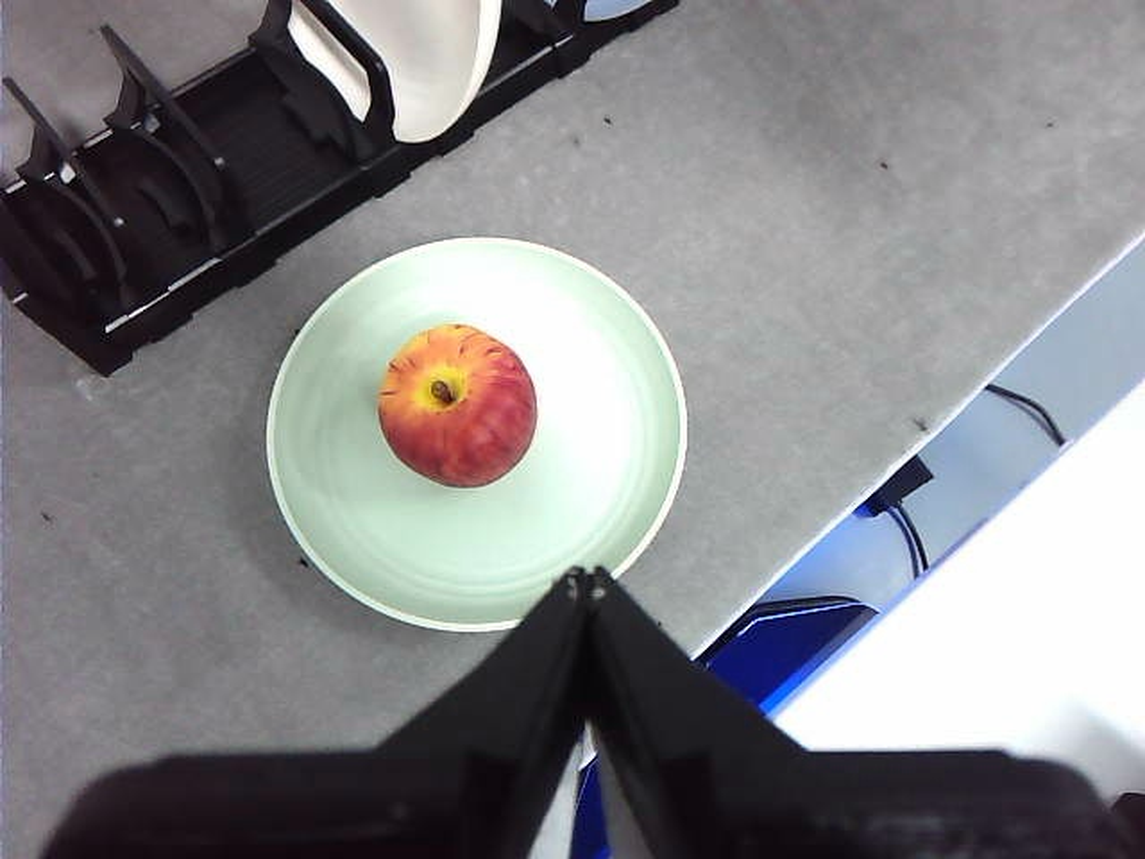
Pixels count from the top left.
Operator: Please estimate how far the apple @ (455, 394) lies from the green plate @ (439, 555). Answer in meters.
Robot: About 0.086 m.
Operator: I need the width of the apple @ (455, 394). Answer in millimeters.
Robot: About 71 mm.
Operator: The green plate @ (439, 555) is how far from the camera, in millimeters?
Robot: About 385 mm.
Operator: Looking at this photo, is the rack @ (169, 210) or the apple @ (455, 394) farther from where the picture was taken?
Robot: The rack.
